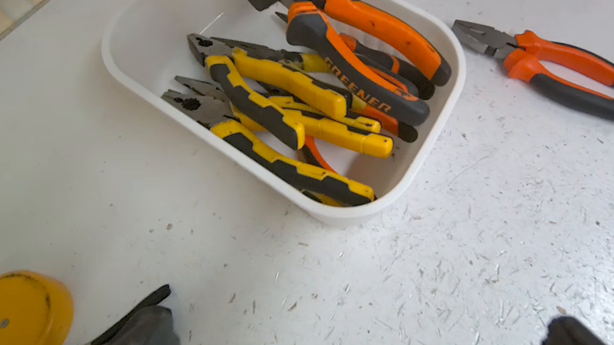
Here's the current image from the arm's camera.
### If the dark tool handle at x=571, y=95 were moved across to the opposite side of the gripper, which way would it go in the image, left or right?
Left.

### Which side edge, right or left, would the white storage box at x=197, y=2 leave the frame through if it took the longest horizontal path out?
Right.

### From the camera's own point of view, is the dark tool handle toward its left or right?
Right.

